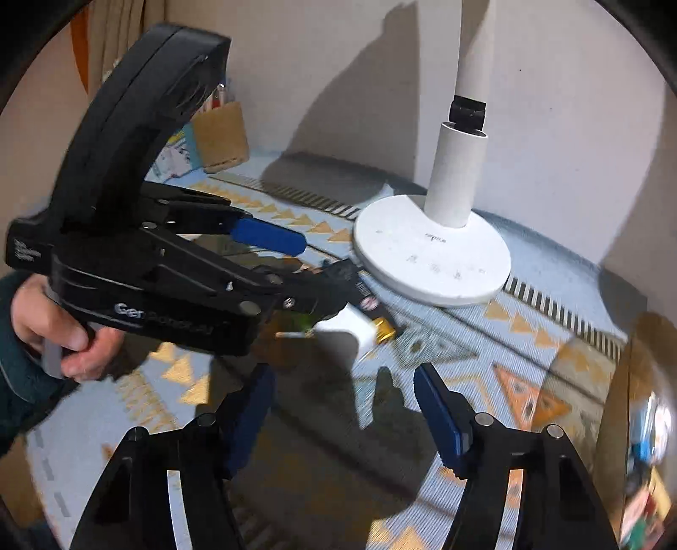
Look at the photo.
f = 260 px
Please tell me whether point [221, 427] or point [502, 242] is farther from the camera.
A) point [502, 242] B) point [221, 427]
A
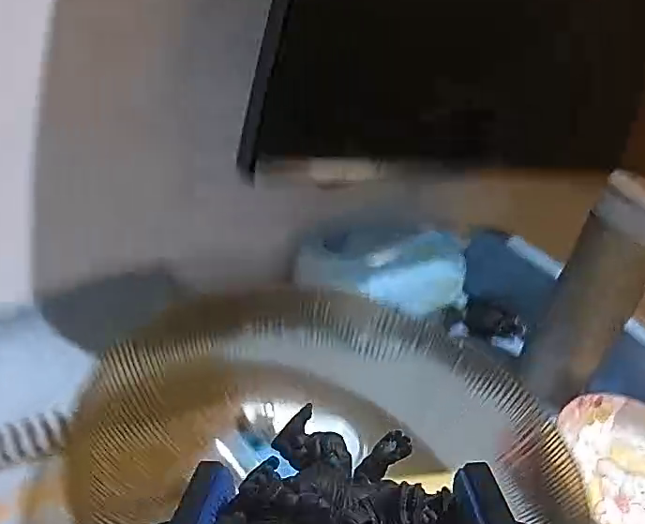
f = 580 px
Please tell me whether point [537, 255] or point [223, 274] is farther from the camera.
A) point [223, 274] B) point [537, 255]
B
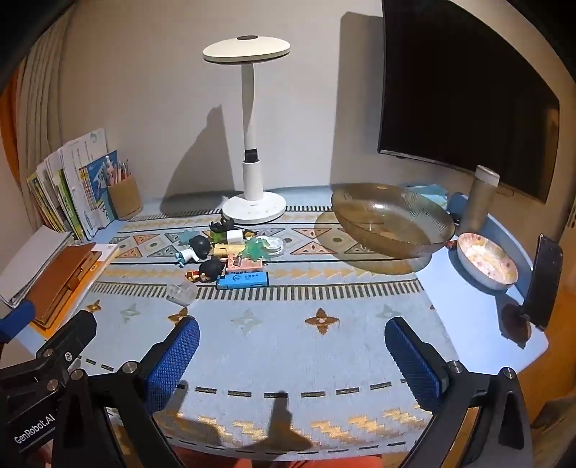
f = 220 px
Please tell me whether point [403, 122] or point [294, 197] is farther from the camera.
A) point [294, 197] B) point [403, 122]
A
